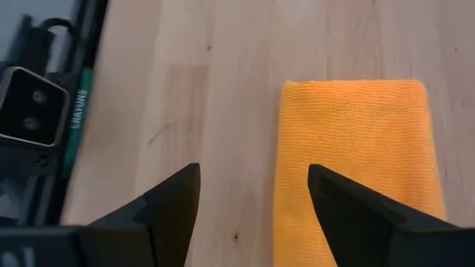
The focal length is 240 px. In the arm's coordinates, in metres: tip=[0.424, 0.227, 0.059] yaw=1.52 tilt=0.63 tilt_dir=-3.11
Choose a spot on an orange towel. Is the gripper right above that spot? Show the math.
Orange towel: at (355, 124)
Spot straight below the gripper: (258, 183)
Error right in the picture ≈ 0.061 m
Error up in the picture ≈ 0.035 m
Picture right, in the arm's axes = (cos(yaw), sin(yaw)) = (cos(1.52), sin(1.52)) = (0.051, 0.999)
Picture up, in the arm's axes = (-sin(yaw), cos(yaw)) = (-0.999, 0.051)
Move = error right × picture right + error up × picture up = 0.061 × (0.051, 0.999) + 0.035 × (-0.999, 0.051) = (-0.032, 0.063) m
Target = tip + move = (0.424, 0.227) + (-0.032, 0.063) = (0.392, 0.290) m
Length of the move = √((-0.032)² + 0.063²) = 0.071 m
Lined up (within 0.02 m)? 0.071 ≥ 0.02, so no
